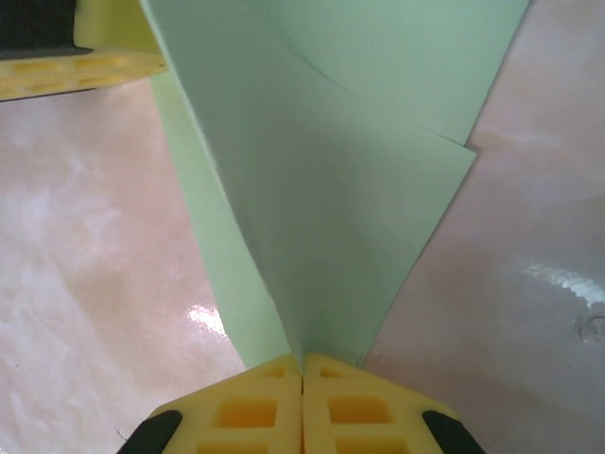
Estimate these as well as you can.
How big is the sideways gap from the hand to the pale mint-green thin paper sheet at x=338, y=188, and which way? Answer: Right by 0.8 cm
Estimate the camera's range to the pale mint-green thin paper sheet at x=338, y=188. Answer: ~8.7 cm
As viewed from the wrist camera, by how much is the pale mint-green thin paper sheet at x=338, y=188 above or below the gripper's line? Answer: Up by 4.3 cm
